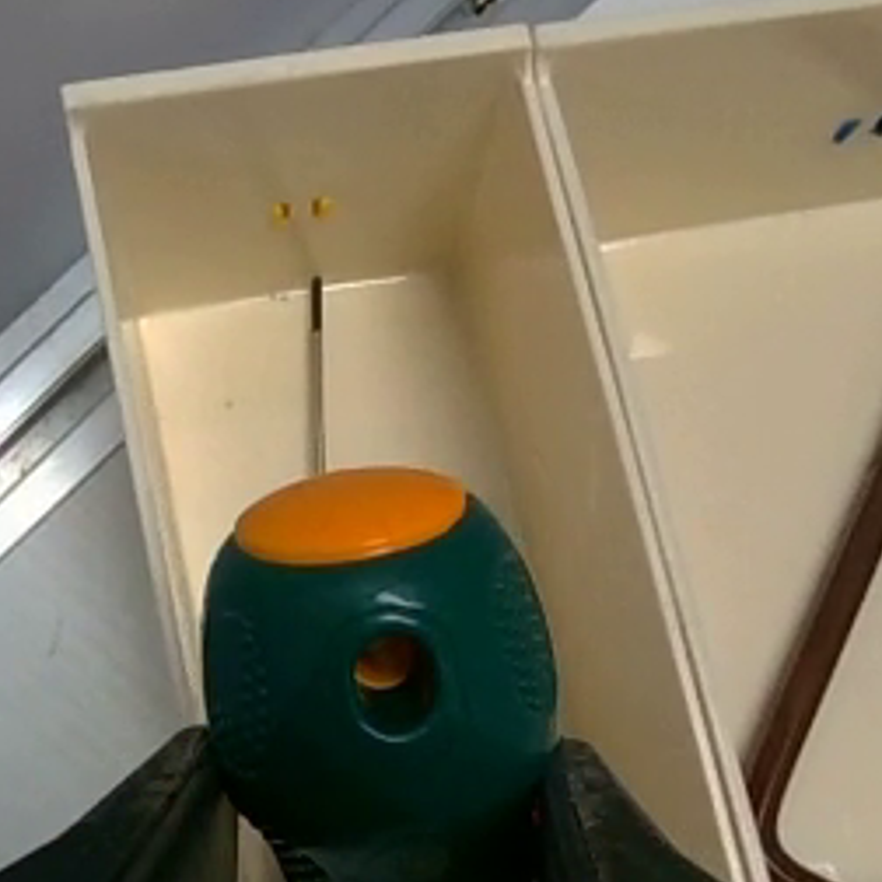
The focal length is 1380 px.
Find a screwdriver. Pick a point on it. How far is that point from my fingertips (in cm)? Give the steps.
Where the fingertips would meet: pixel (386, 770), depth ≈ 14.9 cm
Screwdriver: pixel (379, 656), depth ≈ 12.9 cm
Ahead = object depth − fingertip depth = 12.9 − 14.9 = -2.0 cm
Right of the fingertips ≈ 0.0 cm
Down from the fingertips ≈ -1.3 cm
Straight-line distance = √(ahead² + right² + down²) = √((-2.0)² + 0.0² + (-1.3)²) = 2.4 cm
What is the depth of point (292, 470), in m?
0.272
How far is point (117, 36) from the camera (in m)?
0.277
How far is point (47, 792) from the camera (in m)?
0.257
